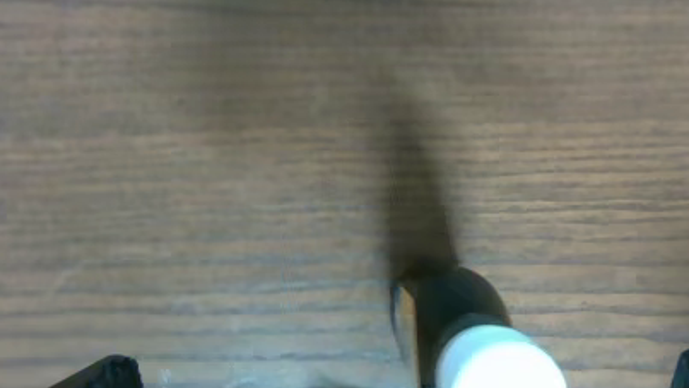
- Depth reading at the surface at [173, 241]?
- Maybe 24.5cm.
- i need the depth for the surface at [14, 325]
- About 24.1cm from the camera.
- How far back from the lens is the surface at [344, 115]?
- 24.9cm or so.
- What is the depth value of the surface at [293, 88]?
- Roughly 24.9cm.
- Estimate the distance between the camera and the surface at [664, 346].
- It's roughly 25.0cm from the lens.
